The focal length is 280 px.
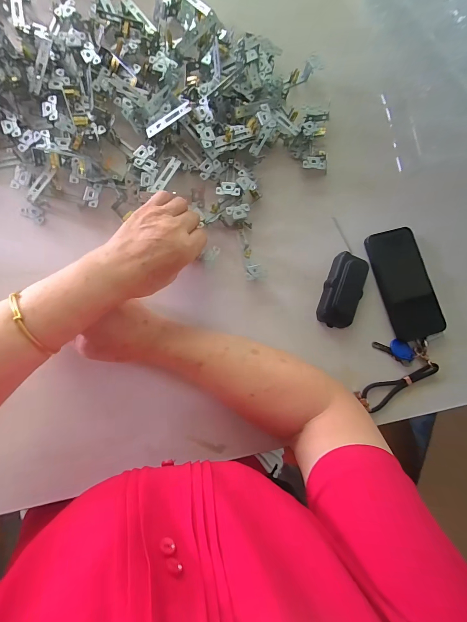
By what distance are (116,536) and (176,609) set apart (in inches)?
2.35

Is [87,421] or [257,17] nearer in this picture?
[87,421]

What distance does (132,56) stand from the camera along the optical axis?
0.420m

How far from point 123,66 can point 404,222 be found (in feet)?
1.498

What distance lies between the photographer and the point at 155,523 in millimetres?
217

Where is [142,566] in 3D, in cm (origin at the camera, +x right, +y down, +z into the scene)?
(-6.0, 16.9, 18.8)

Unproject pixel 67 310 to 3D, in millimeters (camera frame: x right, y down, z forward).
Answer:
(-150, 0, 257)

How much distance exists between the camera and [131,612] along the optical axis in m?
0.169

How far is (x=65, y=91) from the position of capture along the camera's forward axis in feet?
1.221

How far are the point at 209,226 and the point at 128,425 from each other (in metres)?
0.286

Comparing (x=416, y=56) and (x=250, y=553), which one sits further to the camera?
(x=416, y=56)

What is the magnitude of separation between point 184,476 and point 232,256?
0.270m

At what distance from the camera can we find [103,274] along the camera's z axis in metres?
0.270

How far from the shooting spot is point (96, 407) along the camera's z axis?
35.3 centimetres

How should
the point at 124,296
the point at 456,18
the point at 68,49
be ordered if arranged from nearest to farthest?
the point at 124,296 → the point at 456,18 → the point at 68,49

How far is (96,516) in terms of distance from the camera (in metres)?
0.219

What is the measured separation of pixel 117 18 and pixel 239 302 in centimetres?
43.6

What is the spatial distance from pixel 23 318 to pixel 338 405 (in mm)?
319

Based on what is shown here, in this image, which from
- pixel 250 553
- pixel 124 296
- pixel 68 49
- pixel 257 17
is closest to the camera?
pixel 250 553

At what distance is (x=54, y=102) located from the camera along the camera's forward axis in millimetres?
362

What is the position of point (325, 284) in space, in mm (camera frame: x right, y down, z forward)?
(134, -38, 411)

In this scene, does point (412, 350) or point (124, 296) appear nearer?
point (124, 296)

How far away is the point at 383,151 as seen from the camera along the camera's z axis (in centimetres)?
39.6
